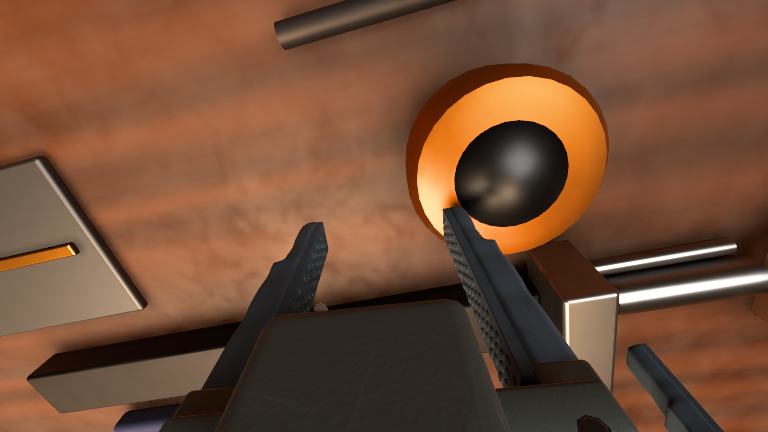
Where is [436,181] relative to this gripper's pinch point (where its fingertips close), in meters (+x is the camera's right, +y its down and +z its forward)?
(0.026, -0.024, -0.010)

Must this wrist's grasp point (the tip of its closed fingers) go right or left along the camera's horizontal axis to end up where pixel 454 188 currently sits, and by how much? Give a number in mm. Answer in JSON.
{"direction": "right", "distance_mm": 35}

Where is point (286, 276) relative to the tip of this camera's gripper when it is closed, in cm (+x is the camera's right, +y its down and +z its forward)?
(-3.6, 1.5, -4.9)

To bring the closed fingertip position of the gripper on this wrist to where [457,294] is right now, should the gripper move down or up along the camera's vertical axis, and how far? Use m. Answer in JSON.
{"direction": "down", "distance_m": 0.050}

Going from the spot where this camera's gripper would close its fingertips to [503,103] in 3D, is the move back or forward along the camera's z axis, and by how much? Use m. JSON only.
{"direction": "back", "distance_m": 0.026}

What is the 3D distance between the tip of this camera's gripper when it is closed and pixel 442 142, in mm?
52

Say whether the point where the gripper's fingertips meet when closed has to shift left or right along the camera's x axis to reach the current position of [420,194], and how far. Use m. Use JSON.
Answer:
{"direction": "right", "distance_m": 0.018}

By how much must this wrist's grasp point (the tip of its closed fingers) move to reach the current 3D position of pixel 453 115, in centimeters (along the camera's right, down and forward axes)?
(3.1, -5.2, -2.2)

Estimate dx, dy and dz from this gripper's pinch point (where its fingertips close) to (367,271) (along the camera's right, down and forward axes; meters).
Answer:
(-0.013, 0.035, 0.077)

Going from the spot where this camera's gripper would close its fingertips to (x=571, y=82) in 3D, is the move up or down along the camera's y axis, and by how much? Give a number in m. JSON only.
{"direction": "up", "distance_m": 0.066}

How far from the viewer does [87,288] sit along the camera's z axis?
0.829 ft

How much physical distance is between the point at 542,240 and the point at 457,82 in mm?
93

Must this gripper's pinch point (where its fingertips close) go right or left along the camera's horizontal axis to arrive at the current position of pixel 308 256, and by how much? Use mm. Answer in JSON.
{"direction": "left", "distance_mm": 31}

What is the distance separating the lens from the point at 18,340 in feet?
0.957

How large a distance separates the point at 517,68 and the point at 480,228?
77mm

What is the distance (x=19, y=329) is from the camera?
10.80 inches

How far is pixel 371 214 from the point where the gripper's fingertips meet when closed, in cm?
5.8

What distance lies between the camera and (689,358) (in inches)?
10.66

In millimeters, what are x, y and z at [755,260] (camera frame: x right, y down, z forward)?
(241, 29, 210)

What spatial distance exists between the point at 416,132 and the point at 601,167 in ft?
0.294
